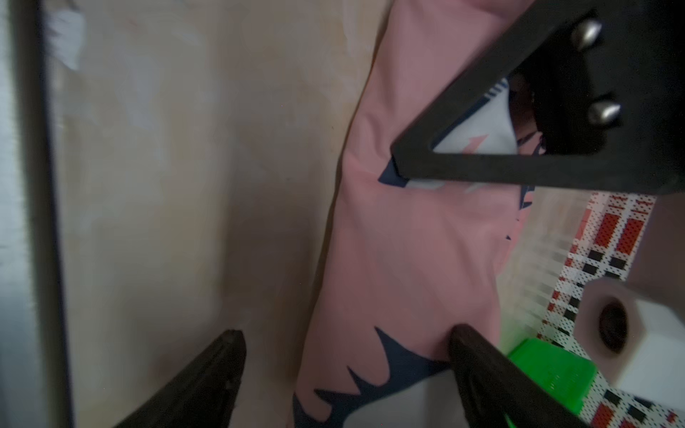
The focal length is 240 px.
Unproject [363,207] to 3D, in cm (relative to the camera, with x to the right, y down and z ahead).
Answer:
(0.9, -0.2, 10.5)

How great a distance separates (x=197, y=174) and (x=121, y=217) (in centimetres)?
2.8

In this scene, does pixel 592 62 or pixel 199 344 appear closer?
pixel 592 62

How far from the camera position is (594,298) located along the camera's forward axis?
108 mm

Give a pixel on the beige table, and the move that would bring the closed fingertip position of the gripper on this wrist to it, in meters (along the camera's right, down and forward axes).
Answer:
(166,184), offset (-0.067, -0.060, -0.005)

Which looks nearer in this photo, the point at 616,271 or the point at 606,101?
the point at 606,101

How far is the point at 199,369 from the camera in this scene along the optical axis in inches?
2.81

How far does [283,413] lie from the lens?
0.500 ft

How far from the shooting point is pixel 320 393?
0.10 meters

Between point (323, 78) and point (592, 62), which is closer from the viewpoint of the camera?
point (592, 62)

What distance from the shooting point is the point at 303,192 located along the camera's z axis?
0.12 meters

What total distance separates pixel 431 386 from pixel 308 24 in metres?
0.15

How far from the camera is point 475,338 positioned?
84mm

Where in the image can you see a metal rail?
(22, 222)

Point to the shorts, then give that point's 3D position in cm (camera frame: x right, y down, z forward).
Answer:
(407, 259), at (2.7, 1.9, 10.1)

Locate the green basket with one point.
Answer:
[548, 367]

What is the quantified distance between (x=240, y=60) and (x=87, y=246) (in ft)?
0.27

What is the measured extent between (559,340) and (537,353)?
0.557 feet

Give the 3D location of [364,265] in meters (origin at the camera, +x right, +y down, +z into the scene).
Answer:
(0.009, 0.022, 0.104)

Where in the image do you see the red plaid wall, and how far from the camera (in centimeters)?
(615, 237), 50.1 centimeters

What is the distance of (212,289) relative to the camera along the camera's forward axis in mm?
109

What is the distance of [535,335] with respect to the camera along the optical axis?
55.7cm
